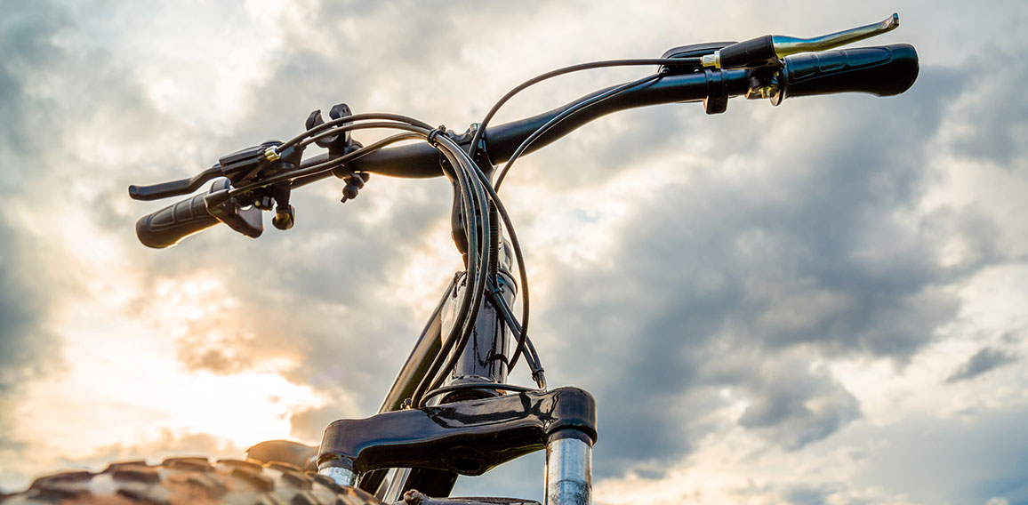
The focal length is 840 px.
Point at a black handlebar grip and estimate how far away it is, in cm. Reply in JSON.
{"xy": [849, 72], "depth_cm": 66.1}
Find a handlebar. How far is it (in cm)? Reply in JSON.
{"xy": [666, 87], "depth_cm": 67.9}
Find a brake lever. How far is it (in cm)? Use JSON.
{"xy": [790, 46], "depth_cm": 62.0}
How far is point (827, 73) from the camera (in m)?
0.661
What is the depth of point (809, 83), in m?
0.663
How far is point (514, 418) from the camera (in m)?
0.475
